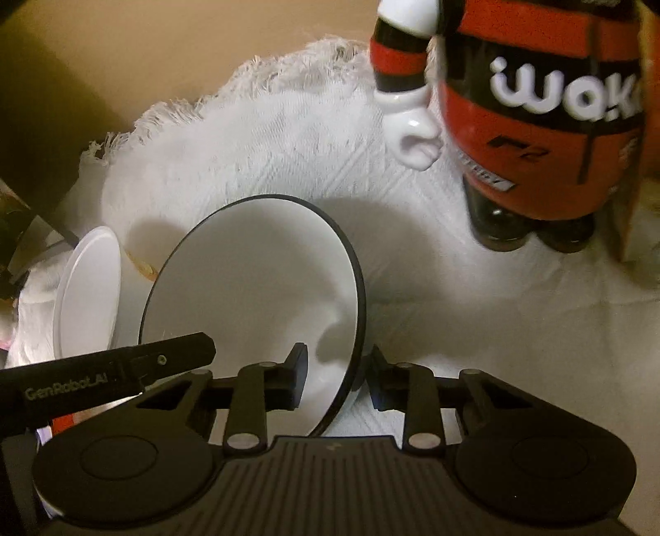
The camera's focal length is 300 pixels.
The camera is separated from the spot at x=181, y=189 by 9 inches.
In this photo, of the spot at x=413, y=51 and the spot at x=140, y=233, the one closer to the camera is the spot at x=413, y=51.
For the spot at x=262, y=59 versus the spot at x=487, y=82, closer to the camera is the spot at x=487, y=82.
The range from the camera to the spot at x=232, y=92 is 8 inches.
Taking depth into account, the spot at x=294, y=215 and the spot at x=232, y=92 are 6 inches apart.
From the lens, the spot at x=294, y=215 is about 5 inches away.
The vector from the spot at x=181, y=189 to the spot at x=413, y=51 has a length of 9 inches.
